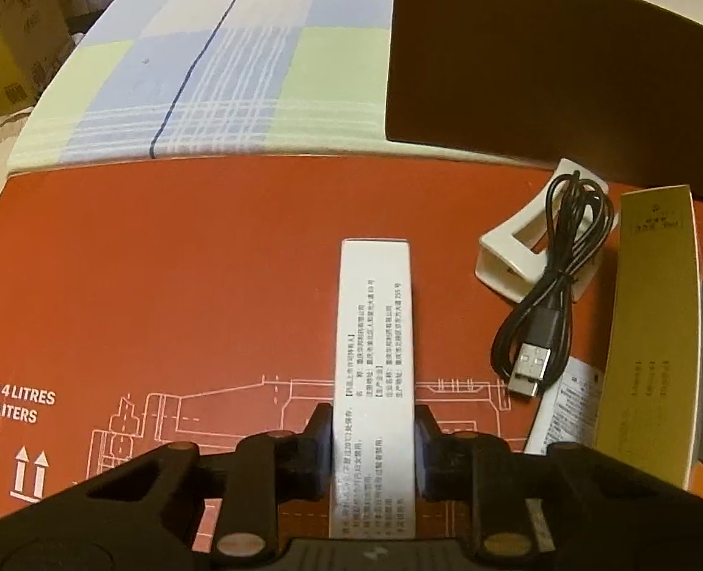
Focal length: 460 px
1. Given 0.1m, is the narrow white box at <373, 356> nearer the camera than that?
no
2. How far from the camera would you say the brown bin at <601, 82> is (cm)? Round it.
19cm from the camera.
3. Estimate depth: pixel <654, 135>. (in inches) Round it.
I'd say 8in.
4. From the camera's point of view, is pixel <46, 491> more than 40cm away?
no
